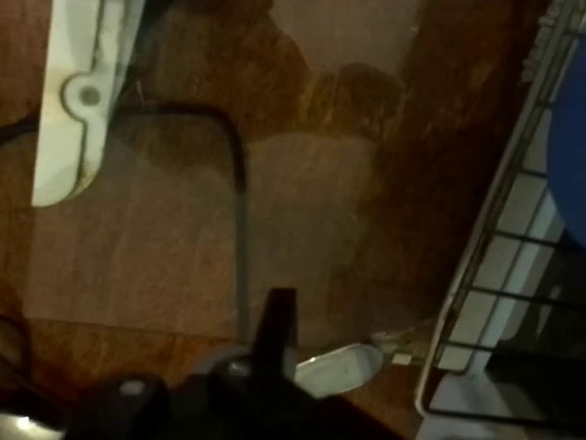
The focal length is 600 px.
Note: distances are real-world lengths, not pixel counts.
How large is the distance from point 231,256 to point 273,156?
46 mm

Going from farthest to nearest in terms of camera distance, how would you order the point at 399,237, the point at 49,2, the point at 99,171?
the point at 399,237 > the point at 99,171 > the point at 49,2

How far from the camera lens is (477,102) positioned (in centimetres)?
23.7

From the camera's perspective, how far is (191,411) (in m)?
0.111

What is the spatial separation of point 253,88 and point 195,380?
5.28 inches

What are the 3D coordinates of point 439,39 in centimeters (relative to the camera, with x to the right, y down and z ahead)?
(5.6, -6.9, 22.7)

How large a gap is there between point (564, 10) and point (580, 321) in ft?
0.405

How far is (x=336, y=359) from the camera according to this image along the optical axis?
27.2 cm

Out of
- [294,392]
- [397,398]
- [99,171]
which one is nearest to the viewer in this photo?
[294,392]

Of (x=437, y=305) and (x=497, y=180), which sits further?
(x=437, y=305)

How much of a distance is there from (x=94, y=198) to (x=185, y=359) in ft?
0.269

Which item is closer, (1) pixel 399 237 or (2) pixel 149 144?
(2) pixel 149 144

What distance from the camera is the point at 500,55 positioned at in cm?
23.1

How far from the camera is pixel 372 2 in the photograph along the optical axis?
0.219m

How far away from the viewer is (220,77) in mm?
224

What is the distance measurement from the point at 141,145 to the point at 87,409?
14.2 centimetres

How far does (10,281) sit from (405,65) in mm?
177

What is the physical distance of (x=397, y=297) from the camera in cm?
26.8

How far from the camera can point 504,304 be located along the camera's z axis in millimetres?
231

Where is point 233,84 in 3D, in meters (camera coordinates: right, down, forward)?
(-0.021, -0.050, 0.225)

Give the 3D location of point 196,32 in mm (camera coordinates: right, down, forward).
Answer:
(-34, -66, 217)

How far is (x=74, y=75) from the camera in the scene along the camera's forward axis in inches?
6.89

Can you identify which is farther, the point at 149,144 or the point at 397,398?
the point at 397,398
